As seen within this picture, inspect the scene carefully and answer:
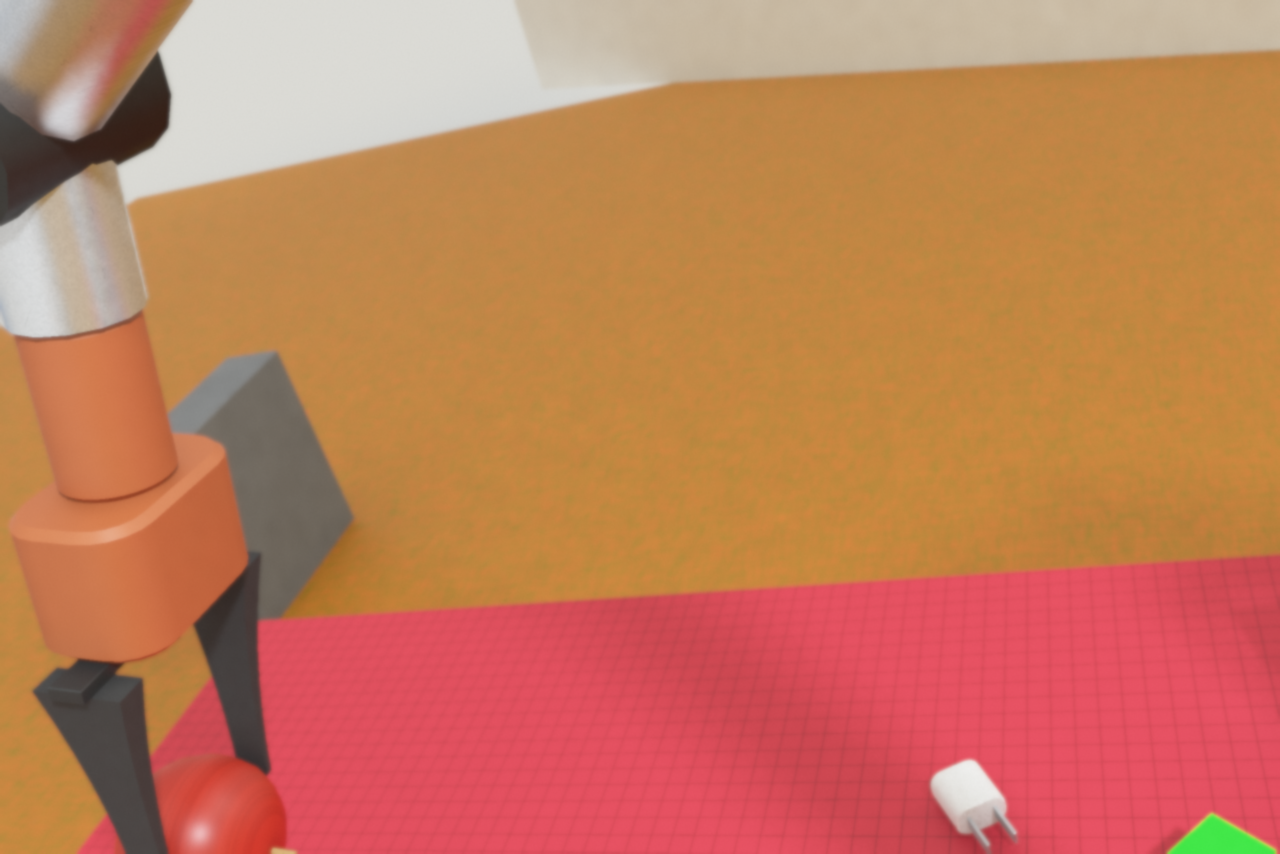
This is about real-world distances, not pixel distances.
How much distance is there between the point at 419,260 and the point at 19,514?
3558 millimetres

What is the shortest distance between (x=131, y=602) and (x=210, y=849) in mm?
126

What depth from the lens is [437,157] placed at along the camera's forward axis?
16.321 feet

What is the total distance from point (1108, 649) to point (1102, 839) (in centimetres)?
12.1

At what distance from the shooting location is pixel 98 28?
324 millimetres

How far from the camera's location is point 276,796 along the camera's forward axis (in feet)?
1.758

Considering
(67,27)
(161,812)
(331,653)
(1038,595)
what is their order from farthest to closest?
(331,653), (1038,595), (161,812), (67,27)

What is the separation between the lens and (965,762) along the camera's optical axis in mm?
578

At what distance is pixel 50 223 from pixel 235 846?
0.842 feet

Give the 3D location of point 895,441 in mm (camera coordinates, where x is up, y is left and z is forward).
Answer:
(-26, -454, 2268)

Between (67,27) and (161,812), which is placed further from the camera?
(161,812)

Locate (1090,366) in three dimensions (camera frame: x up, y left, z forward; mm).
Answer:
(109, -813, 2303)

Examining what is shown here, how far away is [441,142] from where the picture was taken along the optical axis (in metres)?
5.171

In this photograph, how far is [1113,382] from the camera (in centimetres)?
223.6

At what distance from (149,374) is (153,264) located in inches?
184.07

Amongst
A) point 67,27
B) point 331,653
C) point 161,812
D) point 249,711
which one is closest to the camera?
point 67,27

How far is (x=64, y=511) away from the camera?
435 mm

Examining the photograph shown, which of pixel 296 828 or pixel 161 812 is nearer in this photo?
pixel 161 812

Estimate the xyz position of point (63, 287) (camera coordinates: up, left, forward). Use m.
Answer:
(0.044, 0.181, 0.401)

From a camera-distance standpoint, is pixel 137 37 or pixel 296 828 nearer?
pixel 137 37

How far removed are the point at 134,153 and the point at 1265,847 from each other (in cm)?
47.9

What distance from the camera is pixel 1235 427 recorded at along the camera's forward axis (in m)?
2.024

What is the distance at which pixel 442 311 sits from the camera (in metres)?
3.477
